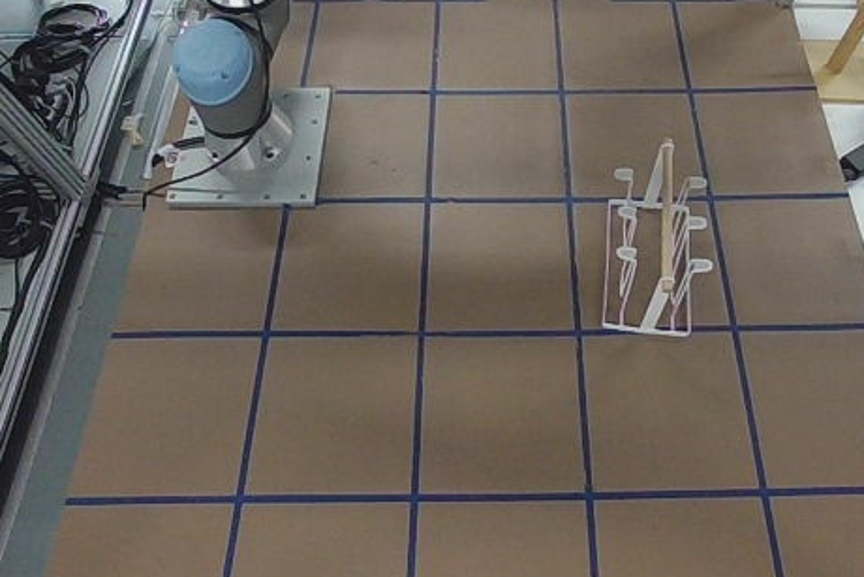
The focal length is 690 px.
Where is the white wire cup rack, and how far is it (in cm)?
(645, 273), 110.5 cm
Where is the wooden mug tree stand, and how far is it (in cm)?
(849, 64), 139.7 cm
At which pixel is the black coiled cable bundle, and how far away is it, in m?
(6, 220), 1.988 m
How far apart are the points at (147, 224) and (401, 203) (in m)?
0.422
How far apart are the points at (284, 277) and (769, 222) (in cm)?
80.1
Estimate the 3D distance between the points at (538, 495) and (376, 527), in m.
0.221
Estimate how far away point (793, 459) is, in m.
0.965
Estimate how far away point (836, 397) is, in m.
1.006
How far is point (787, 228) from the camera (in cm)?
115.0
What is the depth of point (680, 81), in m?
1.308
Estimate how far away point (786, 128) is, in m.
1.253
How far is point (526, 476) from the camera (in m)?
0.958
